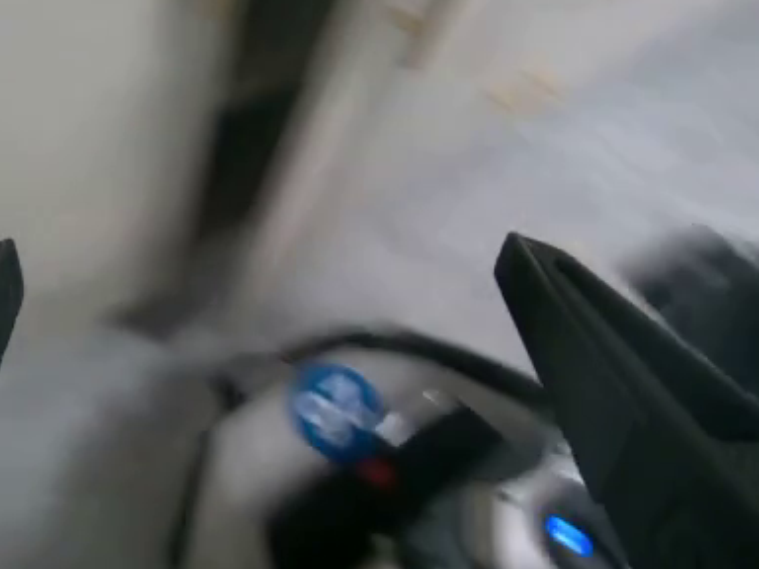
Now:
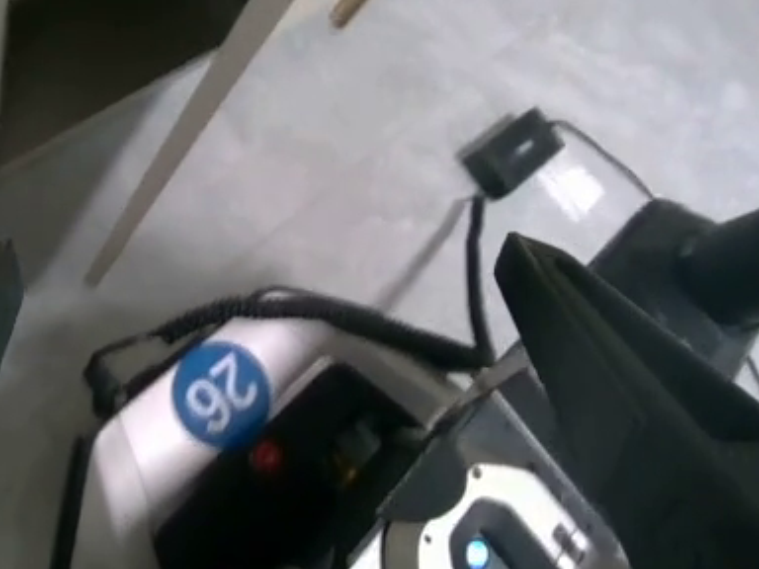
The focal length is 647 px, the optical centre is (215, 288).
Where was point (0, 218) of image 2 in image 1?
[175, 295]
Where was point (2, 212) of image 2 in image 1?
[177, 290]
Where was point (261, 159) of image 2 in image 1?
[410, 263]
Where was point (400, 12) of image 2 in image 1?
[554, 141]
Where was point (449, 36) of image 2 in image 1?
[607, 163]
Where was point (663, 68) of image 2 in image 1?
out of view
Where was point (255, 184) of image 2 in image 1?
[403, 285]
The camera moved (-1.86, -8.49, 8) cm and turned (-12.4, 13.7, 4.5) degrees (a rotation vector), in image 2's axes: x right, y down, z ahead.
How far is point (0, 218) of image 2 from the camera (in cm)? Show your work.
Match in image 1: (175, 295)
Lens distortion: small
Corrected for the turn = (175, 295) rotated by (12.4, -13.7, -4.5) degrees = (6, 159)
Shift in y = 159 - 218 = -59 px
Pixels from centre = 159 - 288 = -129 px
Depth = (focal length * move down - pixels from centre * move ahead) / shift = (647 * (-8.49) - (-129) * 8) / (-59) = (-5493.03 - (-1032)) / (-59) = -4461.03 / (-59) = 75.6 cm
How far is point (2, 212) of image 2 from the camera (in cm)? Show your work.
Match in image 1: (177, 290)
Lens distortion: small
Corrected for the turn = (177, 290) rotated by (12.4, -13.7, -4.5) degrees = (8, 154)
Shift in y = 154 - 212 = -58 px
Pixels from centre = 154 - 288 = -134 px
Depth = (focal length * move down - pixels from centre * move ahead) / shift = (647 * (-8.49) - (-134) * 8) / (-58) = (-5493.03 - (-1072)) / (-58) = -4421.03 / (-58) = 76.2 cm
